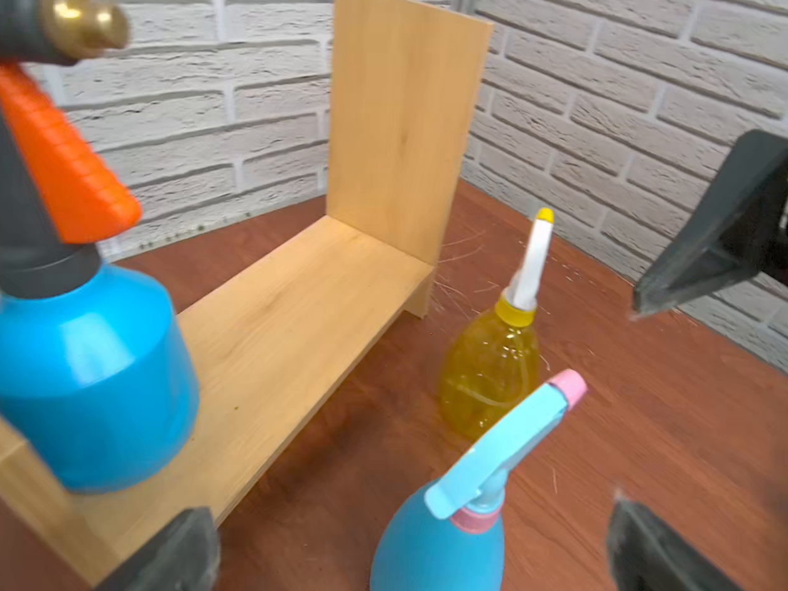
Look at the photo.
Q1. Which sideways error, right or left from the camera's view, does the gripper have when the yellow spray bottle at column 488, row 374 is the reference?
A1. left

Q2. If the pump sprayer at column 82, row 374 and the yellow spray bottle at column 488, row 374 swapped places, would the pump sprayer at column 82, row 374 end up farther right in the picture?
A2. yes

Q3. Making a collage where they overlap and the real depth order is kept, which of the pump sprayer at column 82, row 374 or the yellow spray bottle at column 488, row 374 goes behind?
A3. the yellow spray bottle

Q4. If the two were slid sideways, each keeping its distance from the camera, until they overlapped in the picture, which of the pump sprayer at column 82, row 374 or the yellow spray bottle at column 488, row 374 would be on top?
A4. the pump sprayer

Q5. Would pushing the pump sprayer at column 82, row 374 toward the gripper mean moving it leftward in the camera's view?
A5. no

